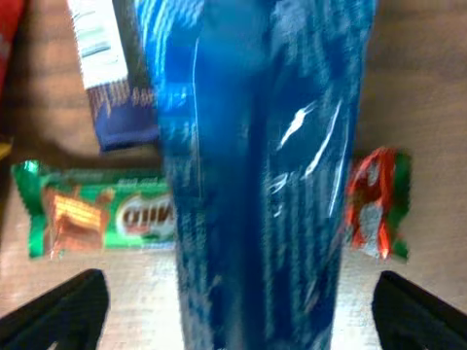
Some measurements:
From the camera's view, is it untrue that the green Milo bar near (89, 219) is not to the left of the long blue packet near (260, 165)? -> Yes.
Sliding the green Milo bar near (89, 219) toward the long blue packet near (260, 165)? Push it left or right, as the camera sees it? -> Right.
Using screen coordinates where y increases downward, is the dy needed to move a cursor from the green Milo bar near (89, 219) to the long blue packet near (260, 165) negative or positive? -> Negative.
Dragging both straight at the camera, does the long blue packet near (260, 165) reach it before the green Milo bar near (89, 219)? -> Yes.
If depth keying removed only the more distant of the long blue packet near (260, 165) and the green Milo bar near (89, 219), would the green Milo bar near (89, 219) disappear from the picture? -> Yes.
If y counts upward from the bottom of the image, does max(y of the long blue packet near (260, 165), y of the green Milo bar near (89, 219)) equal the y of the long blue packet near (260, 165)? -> Yes.
